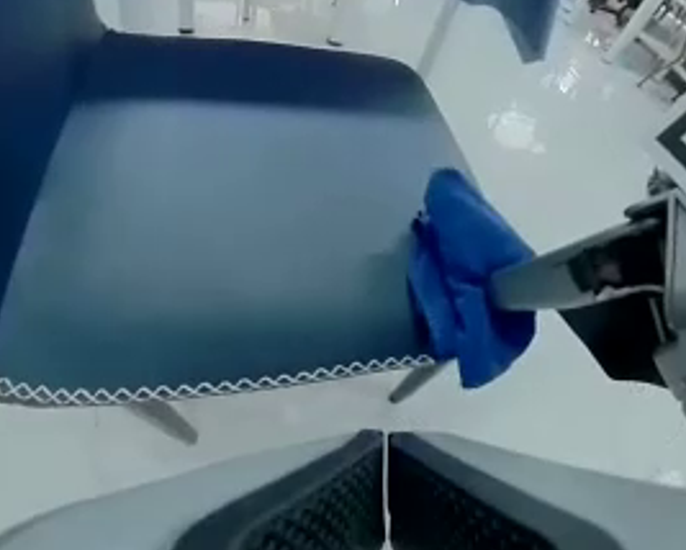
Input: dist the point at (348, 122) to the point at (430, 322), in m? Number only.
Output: 0.221
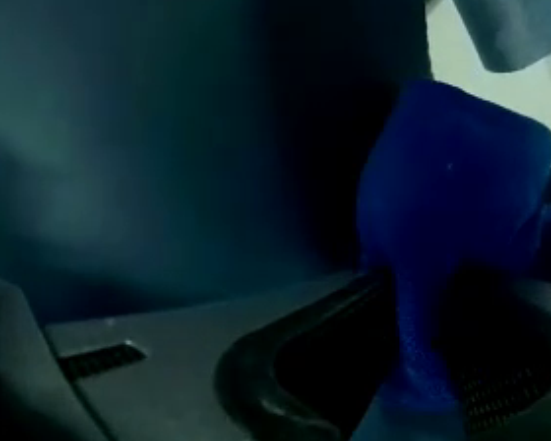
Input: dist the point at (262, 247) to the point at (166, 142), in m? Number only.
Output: 0.065
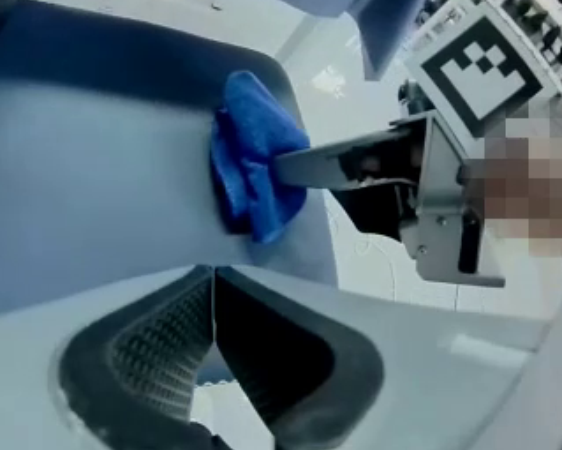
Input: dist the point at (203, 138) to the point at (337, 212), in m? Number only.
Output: 0.772
